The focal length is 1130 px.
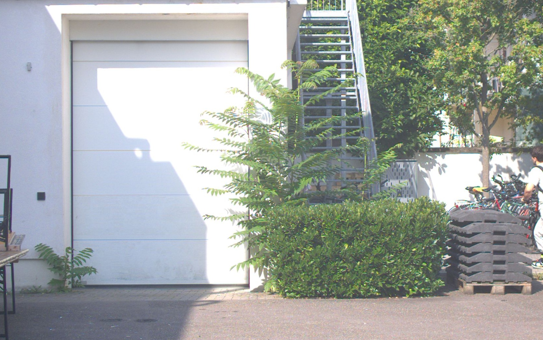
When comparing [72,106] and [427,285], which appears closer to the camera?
[427,285]

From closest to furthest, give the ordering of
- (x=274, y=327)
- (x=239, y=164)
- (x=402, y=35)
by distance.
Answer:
(x=274, y=327) → (x=239, y=164) → (x=402, y=35)

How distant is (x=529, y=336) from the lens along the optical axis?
34.4 ft

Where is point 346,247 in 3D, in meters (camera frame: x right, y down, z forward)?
(0.85, 0.87, 12.79)

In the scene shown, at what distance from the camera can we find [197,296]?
46.1ft

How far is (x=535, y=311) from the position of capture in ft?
40.0

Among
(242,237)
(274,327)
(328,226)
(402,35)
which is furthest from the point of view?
(402,35)

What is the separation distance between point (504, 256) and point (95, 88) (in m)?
6.05

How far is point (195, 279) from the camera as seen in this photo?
15571 millimetres

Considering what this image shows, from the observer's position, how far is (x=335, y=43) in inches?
1018

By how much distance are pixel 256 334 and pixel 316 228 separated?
2909mm

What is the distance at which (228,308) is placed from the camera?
12.2 m

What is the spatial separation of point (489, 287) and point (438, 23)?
9.48 meters

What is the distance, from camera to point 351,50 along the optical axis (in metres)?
26.1

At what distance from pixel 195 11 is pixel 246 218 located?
2.79 m

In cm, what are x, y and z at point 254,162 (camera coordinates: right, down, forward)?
(-22, -9, 1445)

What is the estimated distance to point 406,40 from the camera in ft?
84.6

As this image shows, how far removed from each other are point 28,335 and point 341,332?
9.28 ft

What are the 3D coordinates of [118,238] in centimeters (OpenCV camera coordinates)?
(-210, 94, 1559)

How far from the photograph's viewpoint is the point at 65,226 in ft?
48.7

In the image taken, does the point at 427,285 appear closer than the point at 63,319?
No

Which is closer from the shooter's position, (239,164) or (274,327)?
(274,327)

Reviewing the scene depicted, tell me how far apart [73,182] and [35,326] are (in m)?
4.45
